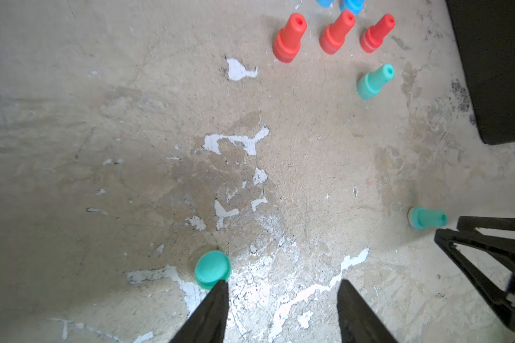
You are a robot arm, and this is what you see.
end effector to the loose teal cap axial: 0.046m
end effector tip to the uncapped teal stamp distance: 0.217m
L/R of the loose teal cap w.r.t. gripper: Left
